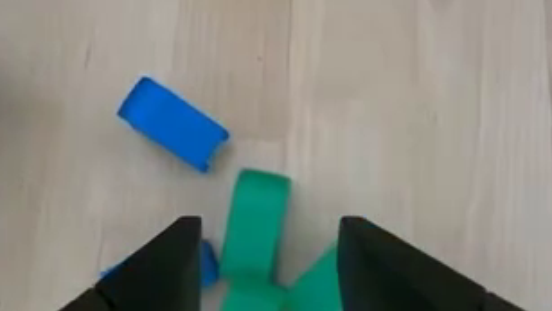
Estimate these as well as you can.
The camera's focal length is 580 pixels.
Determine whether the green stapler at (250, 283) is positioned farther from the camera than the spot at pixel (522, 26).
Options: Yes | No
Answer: No
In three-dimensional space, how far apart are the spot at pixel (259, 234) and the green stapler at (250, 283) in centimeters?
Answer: 1.6 cm
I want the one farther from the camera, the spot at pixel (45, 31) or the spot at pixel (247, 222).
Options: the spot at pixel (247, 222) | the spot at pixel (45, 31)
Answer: the spot at pixel (45, 31)
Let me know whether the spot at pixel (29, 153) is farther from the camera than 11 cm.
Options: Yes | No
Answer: Yes
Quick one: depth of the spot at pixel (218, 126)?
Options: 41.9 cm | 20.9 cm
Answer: 20.9 cm
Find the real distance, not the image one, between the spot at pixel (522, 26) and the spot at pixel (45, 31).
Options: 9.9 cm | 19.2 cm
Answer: 19.2 cm
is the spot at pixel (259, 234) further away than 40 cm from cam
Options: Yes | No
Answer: No
